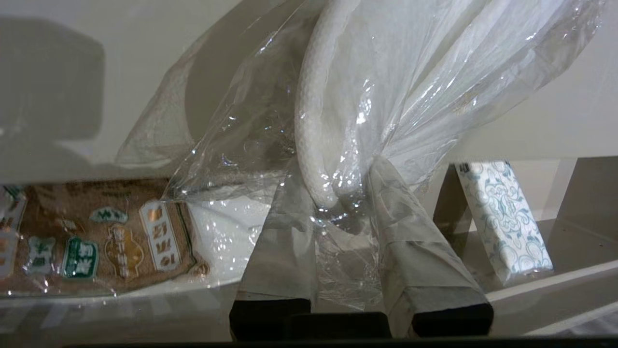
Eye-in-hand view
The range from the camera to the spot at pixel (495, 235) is 46.1 centimeters.
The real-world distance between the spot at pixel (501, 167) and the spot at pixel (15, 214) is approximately 62.3 centimeters.
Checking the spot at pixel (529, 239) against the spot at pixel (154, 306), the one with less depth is the spot at pixel (154, 306).
